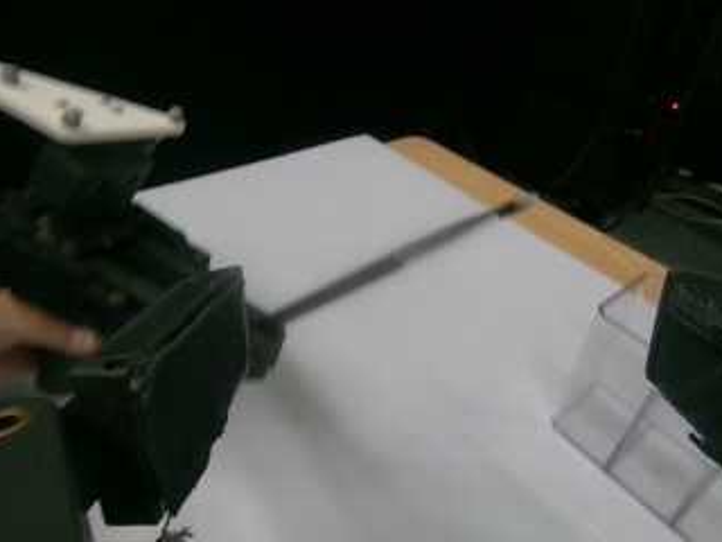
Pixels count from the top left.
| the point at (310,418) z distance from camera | 314 mm |
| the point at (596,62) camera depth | 1299 mm |
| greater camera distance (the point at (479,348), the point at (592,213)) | The point at (592,213) |
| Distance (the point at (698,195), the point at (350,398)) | 2061 mm |
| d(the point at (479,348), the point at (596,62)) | 1262 mm |
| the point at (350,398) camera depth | 327 mm |
